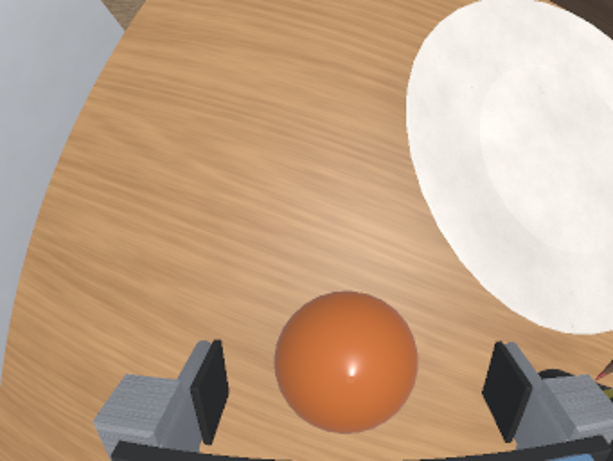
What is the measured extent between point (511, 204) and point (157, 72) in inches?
9.53

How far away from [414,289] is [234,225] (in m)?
0.11

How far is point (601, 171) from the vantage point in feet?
0.67

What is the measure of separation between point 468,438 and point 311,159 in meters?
0.19

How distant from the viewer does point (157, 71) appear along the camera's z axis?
0.23m

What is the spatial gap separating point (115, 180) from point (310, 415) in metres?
0.18

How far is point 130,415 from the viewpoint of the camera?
0.232 ft

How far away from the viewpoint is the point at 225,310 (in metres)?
0.21

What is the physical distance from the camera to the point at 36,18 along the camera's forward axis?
37.9cm

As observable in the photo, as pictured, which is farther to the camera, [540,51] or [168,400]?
[540,51]

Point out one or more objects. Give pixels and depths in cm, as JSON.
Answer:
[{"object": "plate", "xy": [547, 162], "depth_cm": 20.5}, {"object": "ball", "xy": [346, 362], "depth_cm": 13.5}]

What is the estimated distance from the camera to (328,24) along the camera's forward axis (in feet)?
0.76

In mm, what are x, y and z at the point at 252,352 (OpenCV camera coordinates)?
(-31, 67, 202)

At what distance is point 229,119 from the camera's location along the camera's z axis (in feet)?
0.73

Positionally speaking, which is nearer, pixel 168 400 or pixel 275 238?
pixel 168 400

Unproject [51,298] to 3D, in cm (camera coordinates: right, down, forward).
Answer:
(-17.3, 4.0, 21.4)

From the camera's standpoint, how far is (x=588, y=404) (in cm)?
6.6
